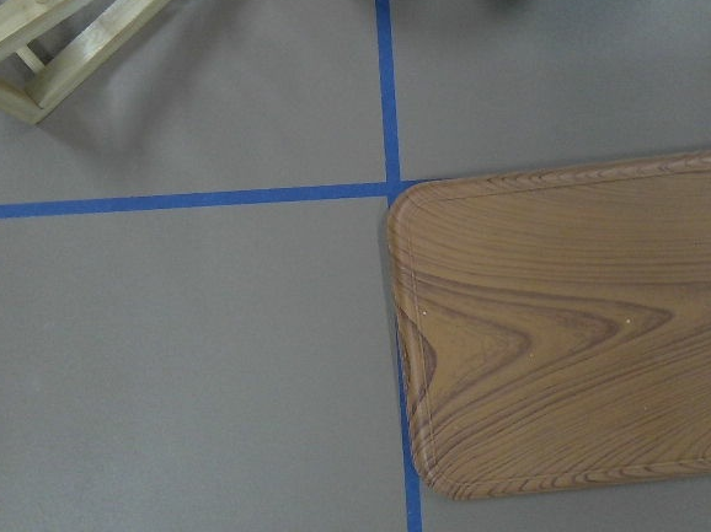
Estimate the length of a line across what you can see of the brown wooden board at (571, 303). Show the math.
Actual size ≈ 21.3 cm
Edge pixels: (557, 170), (591, 485)
Size in pixels = √((591 − 557)² + (485 − 170)²) = 317 px
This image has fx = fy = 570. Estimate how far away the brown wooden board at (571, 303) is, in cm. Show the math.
Depth = focal length × actual size ÷ size in pixels = 570 × 21.3 ÷ 317 = 38.3 cm
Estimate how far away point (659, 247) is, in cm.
38.5
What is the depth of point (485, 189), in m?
0.39
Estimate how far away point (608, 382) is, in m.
0.38
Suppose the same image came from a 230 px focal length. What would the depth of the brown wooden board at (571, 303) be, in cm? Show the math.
Depth = focal length × actual size ÷ size in pixels = 230 × 21.3 ÷ 317 = 15.5 cm
